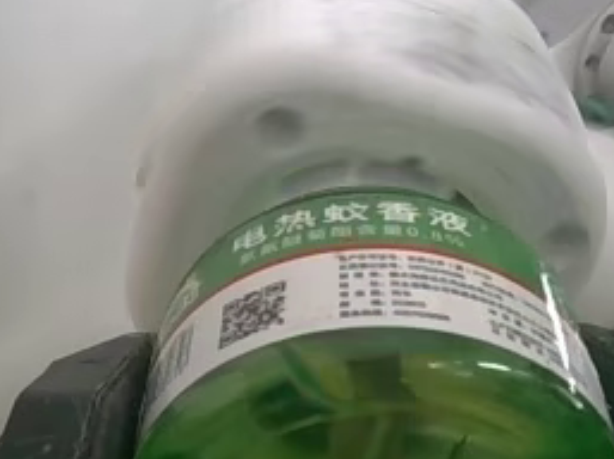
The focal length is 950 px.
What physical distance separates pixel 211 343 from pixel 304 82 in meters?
0.035

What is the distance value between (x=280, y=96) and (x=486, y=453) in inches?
1.74

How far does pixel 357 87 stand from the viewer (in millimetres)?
98

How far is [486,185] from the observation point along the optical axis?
10.4cm

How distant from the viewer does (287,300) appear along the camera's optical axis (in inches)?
2.92

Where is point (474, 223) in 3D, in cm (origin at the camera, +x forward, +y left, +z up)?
(8.5, -1.5, 0.0)

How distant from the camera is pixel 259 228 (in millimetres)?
84

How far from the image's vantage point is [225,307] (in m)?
0.078

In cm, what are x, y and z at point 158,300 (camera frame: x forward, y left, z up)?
(11.0, 1.7, -0.8)

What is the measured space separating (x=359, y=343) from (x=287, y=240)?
1.4cm

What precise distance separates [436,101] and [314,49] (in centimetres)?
1.4

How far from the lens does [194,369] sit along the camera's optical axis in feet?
0.244

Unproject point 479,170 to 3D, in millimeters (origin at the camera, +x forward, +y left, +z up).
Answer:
(103, -19, 6)

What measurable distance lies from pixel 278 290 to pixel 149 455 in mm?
17

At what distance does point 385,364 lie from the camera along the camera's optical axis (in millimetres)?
69

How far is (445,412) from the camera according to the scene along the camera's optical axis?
0.071 metres

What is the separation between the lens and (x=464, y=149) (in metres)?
0.101
